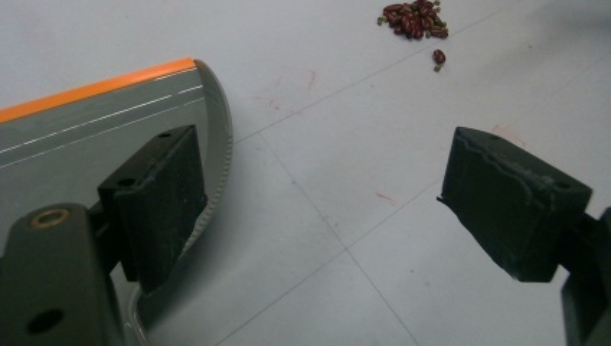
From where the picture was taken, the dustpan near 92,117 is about 192 mm away.
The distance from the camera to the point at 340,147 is 205 mm.
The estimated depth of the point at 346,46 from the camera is 249 mm.
